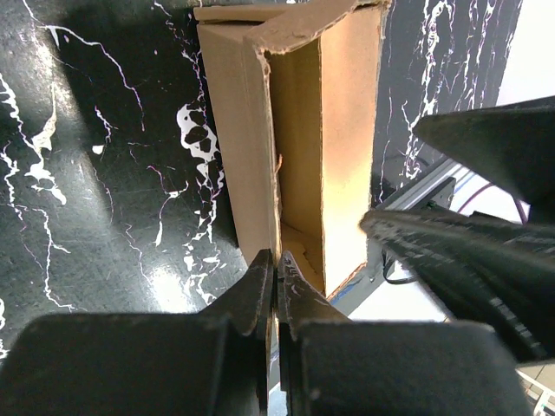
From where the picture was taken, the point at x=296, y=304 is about 8 centimetres away.
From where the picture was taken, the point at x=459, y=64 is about 44 centimetres away.
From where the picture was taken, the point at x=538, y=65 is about 58 centimetres away.
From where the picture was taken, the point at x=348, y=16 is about 15 centimetres away.
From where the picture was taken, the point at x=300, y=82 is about 17 centimetres away.
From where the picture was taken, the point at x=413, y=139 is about 44 centimetres away.
